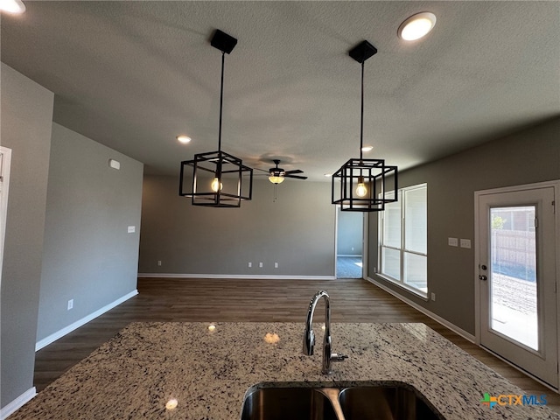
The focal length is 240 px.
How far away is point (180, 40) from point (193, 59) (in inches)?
6.9

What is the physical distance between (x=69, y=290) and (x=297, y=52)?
12.9 feet

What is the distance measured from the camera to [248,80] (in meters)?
1.88

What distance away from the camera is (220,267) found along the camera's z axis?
6.34 metres

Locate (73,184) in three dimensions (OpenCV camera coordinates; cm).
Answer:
(-274, -34, 321)

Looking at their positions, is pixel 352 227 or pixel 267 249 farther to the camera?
pixel 352 227

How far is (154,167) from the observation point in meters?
5.27

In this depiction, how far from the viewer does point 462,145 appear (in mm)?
3273

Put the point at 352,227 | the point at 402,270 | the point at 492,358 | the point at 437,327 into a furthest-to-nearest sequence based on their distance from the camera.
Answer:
the point at 352,227, the point at 402,270, the point at 437,327, the point at 492,358

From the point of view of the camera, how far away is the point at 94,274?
3.68m

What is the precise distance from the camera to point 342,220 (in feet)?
36.2

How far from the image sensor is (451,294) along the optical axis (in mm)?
3648

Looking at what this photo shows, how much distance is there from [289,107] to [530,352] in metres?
3.52

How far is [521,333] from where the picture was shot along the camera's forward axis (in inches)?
104

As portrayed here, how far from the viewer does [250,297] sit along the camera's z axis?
193 inches

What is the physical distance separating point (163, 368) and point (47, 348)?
293 cm

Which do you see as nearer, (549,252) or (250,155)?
(549,252)

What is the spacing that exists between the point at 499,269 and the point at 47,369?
5.12 metres

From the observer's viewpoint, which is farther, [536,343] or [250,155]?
[250,155]

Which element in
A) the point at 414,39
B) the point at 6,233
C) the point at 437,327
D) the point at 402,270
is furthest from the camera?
the point at 402,270

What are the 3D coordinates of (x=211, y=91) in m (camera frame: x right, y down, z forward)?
(-0.58, -1.01, 2.05)

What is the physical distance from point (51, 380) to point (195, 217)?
14.2 ft

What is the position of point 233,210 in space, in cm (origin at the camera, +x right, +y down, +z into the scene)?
(-125, 1, 643)
